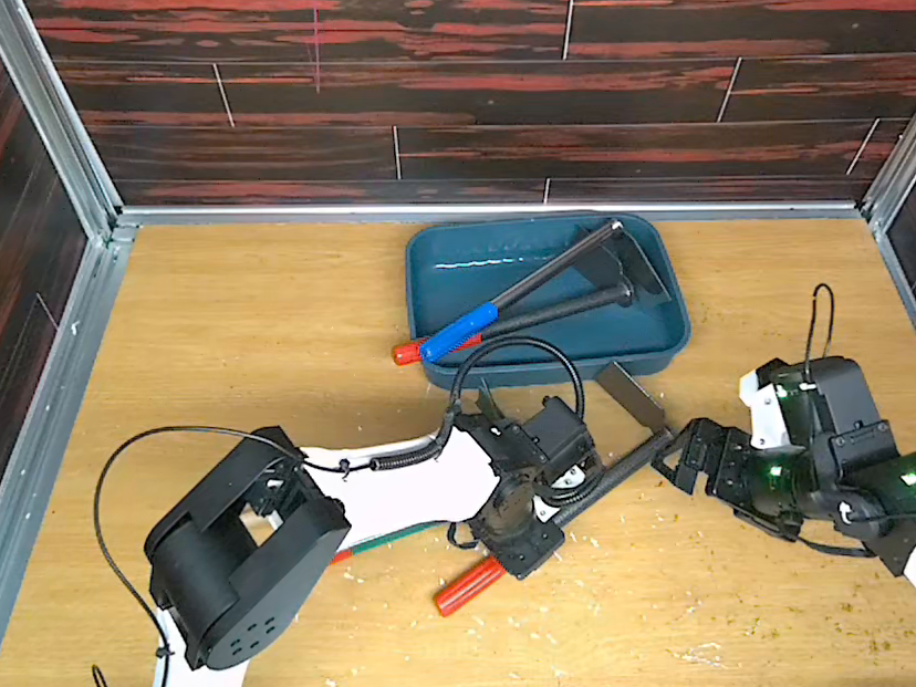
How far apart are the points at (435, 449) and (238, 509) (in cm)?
15.5
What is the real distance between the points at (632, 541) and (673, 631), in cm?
10.1
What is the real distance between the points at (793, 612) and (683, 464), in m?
0.289
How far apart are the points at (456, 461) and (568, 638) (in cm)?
34.5
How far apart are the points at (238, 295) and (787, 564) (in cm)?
77.6
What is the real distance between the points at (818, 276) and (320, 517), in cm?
91.6
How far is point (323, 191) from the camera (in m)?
1.251
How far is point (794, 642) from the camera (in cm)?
84.7
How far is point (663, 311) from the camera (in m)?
1.094
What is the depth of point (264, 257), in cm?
119.0
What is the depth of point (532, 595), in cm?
87.3
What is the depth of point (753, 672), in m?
0.828
